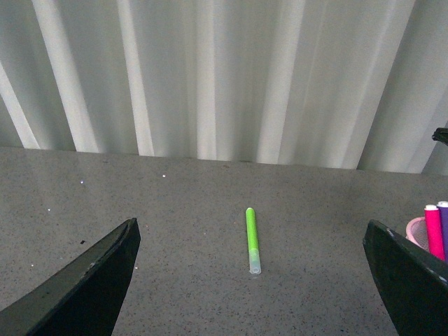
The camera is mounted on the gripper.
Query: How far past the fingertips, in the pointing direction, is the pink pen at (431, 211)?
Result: 16.7 centimetres.
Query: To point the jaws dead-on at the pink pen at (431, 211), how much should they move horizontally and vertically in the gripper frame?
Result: 22.3 centimetres to the right and 12.3 centimetres down.
